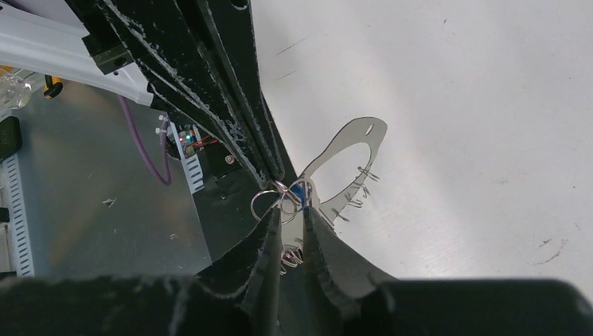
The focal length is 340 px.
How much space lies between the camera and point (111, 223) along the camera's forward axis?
560 mm

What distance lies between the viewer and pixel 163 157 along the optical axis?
0.549 meters

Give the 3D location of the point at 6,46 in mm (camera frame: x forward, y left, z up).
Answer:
(342, 292, 122)

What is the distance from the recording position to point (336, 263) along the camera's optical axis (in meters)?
0.085

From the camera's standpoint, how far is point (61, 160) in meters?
0.624

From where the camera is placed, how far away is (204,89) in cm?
13.1

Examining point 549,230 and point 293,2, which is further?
point 293,2

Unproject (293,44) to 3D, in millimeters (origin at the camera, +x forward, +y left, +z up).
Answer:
(528, 5, 188)

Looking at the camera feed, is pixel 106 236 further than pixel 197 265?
Yes

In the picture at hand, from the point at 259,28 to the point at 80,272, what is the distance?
496 millimetres

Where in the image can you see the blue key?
(300, 194)

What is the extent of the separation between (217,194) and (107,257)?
0.719ft

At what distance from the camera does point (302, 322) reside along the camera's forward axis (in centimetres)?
43.8

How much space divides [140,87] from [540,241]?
490mm

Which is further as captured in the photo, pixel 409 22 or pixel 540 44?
pixel 409 22

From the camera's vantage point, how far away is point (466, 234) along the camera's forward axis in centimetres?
40.3

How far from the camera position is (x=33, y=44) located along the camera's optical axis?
351 mm

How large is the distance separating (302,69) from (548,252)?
15.20 inches
